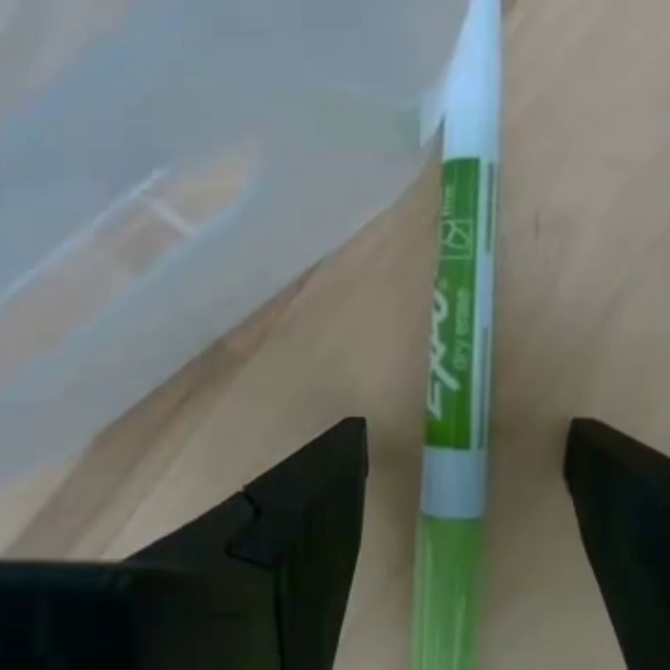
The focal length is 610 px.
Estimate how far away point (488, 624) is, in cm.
11.4
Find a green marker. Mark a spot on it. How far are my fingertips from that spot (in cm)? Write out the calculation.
Where the fingertips would meet: at (452, 446), depth ≈ 11.0 cm
Green marker: at (456, 375), depth ≈ 10.8 cm
Ahead = object depth − fingertip depth = 10.8 − 11.0 = -0.2 cm
Right of the fingertips ≈ 0.1 cm
Down from the fingertips ≈ -1.3 cm
Total distance = √(ahead² + right² + down²) = √((-0.2)² + 0.1² + (-1.3)²) = 1.3 cm
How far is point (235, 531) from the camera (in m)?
0.064
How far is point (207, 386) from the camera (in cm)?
11.6
